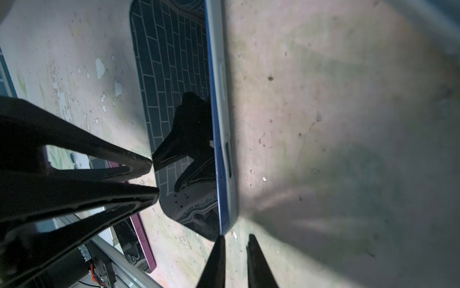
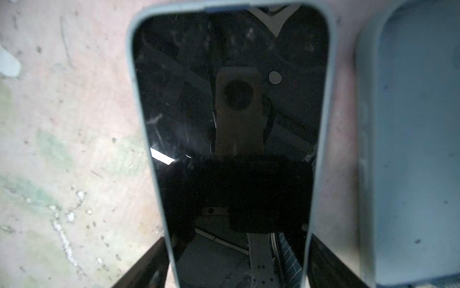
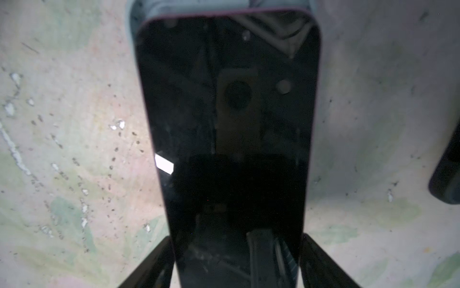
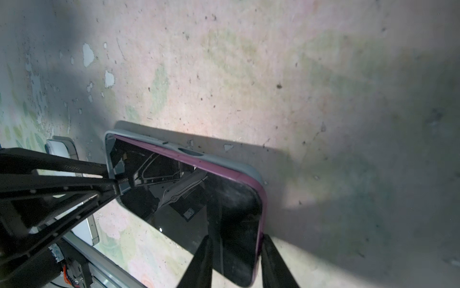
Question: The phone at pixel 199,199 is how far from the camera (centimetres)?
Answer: ~10.7 centimetres

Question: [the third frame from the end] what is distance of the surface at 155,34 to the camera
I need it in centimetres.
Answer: ~6.6 centimetres

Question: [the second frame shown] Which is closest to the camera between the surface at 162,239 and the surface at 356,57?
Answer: the surface at 356,57

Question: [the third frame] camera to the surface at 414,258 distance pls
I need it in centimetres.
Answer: ~14.7 centimetres

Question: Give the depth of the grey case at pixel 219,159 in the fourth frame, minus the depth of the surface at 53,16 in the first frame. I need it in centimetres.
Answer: -8.7 centimetres

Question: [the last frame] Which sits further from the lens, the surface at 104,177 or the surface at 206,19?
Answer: the surface at 104,177

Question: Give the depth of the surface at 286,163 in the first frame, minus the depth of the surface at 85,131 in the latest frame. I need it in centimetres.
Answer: -9.9 centimetres

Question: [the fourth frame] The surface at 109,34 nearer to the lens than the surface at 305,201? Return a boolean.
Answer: false

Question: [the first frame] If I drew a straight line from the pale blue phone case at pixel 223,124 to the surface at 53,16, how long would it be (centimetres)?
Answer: ~26.9 centimetres

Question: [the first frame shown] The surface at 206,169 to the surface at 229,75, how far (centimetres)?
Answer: ~5.6 centimetres

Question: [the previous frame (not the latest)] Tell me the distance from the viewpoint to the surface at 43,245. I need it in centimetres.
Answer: ~11.5 centimetres

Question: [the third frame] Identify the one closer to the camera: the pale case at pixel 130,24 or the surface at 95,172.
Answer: the pale case at pixel 130,24

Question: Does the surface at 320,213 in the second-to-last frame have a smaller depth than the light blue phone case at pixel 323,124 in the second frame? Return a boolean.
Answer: false

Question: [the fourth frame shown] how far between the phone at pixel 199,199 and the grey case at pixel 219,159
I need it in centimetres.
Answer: ~2.8 centimetres

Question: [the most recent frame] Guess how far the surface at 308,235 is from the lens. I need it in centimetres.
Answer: ~9.3 centimetres

